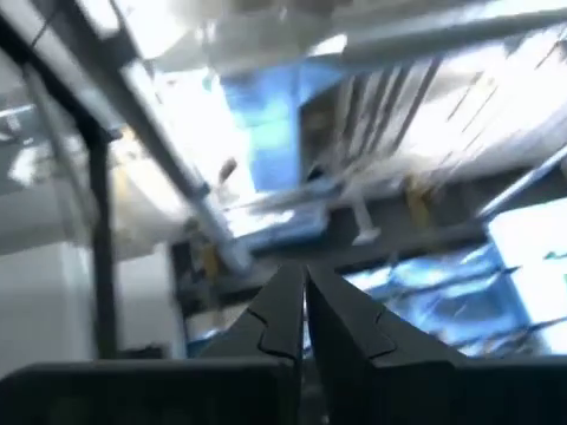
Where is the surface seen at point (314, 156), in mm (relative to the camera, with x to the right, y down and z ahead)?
(286, -521, 3566)

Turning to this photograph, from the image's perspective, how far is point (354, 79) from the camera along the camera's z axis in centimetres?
274.7

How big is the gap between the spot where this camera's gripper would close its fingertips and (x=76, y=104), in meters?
0.78

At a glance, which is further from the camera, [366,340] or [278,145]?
[278,145]

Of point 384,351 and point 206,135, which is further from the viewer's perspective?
point 206,135

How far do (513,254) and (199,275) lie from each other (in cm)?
378.8

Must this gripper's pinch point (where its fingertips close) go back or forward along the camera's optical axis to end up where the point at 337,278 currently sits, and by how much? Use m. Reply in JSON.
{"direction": "back", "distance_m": 0.018}

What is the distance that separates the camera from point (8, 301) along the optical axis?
394.3cm

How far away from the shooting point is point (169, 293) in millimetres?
4647

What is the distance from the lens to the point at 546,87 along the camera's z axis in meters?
3.38

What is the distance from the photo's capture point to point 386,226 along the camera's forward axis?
4846mm

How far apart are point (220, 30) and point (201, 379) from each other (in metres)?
2.25

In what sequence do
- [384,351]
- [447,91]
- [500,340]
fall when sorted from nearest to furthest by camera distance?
[384,351], [447,91], [500,340]

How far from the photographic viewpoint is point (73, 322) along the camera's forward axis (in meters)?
3.86

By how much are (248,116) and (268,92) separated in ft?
0.80

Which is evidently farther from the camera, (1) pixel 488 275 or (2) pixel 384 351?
(1) pixel 488 275

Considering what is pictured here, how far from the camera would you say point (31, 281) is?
4.01 m

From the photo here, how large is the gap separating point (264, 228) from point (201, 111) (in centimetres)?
238.0

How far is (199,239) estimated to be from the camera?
4.99 metres

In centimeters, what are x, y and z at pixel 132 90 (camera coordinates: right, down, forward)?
(-58.0, -47.0, 145.2)

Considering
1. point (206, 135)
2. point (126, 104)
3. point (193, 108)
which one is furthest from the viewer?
point (206, 135)

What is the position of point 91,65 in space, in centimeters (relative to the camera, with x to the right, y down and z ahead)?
(-65.1, -49.8, 127.2)

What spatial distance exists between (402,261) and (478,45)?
2.99 meters

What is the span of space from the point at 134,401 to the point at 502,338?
5137 mm

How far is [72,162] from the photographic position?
70.2 centimetres

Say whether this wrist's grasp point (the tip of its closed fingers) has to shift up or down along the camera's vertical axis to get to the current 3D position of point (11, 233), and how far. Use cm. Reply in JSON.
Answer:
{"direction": "down", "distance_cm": 19.2}

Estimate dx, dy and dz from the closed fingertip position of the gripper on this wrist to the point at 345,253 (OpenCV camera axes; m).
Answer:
(0.763, 0.492, 4.722)
